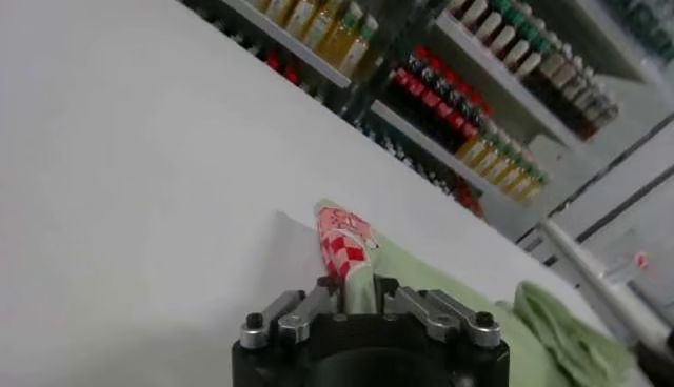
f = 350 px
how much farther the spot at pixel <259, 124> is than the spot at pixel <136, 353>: 227 millimetres
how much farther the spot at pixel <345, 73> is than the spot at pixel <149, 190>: 1018 millimetres
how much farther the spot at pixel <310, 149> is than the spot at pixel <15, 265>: 268 millimetres
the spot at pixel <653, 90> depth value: 1358 millimetres
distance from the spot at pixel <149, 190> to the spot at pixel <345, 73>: 1121 millimetres
